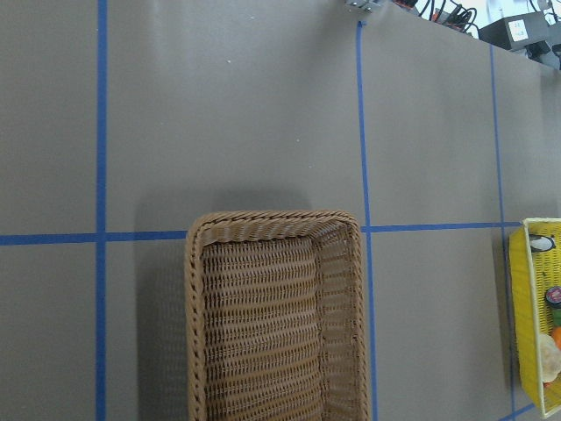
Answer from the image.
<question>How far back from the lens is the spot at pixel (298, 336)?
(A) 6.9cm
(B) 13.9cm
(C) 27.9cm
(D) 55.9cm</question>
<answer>D</answer>
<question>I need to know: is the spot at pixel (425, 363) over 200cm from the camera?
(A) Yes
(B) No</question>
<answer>B</answer>
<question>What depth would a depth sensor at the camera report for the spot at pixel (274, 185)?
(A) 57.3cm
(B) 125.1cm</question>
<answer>A</answer>
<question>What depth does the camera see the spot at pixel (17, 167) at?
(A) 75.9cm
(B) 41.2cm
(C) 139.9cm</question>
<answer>B</answer>
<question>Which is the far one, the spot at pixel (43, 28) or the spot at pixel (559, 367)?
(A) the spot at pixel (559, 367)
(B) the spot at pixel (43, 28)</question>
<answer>A</answer>
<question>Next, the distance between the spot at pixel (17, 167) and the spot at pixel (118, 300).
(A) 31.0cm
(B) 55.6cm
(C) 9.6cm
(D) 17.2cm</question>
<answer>D</answer>
